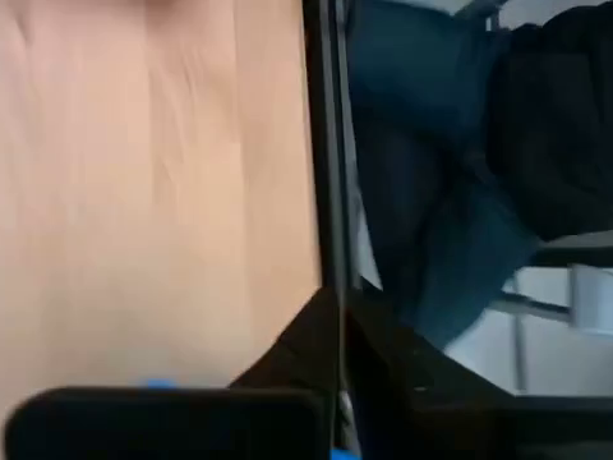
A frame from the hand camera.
Prompt: Depth-wise, how much farther is the surface at column 273, row 146 than the surface at column 348, row 335?
Response: Approximately 18.3 cm

Prompt: What is the distance between the camera and the surface at column 59, row 233?
Response: Approximately 18.8 cm

Prompt: the surface at column 170, row 284 or the surface at column 56, row 303 nearer to camera
Response: The surface at column 56, row 303

Prompt: What distance is the surface at column 287, row 142 from the camera at?
Response: Approximately 28.1 cm

